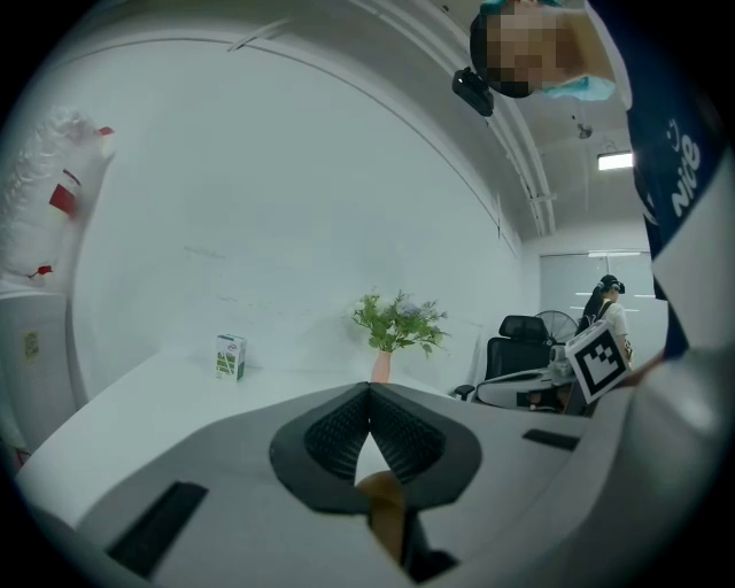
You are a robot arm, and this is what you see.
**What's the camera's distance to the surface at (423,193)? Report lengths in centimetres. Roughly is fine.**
84 centimetres

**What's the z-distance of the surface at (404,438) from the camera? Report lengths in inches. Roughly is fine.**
3 inches

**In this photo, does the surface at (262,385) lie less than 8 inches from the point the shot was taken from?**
No

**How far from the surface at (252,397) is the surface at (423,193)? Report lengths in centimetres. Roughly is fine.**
111 centimetres

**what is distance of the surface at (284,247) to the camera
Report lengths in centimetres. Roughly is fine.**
50 centimetres

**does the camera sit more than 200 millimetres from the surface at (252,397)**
Yes

